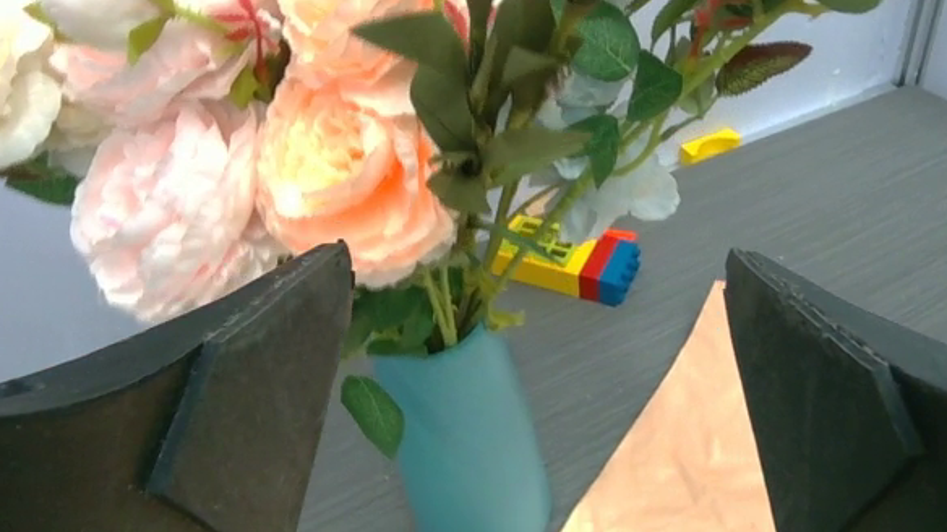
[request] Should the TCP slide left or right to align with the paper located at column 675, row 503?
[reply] Right.
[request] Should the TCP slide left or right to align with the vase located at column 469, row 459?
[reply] Left.
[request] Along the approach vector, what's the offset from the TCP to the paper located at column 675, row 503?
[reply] Approximately 6 centimeters.
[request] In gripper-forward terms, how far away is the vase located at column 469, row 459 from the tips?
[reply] Approximately 5 centimeters.
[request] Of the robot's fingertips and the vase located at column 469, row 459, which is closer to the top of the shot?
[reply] The robot's fingertips.
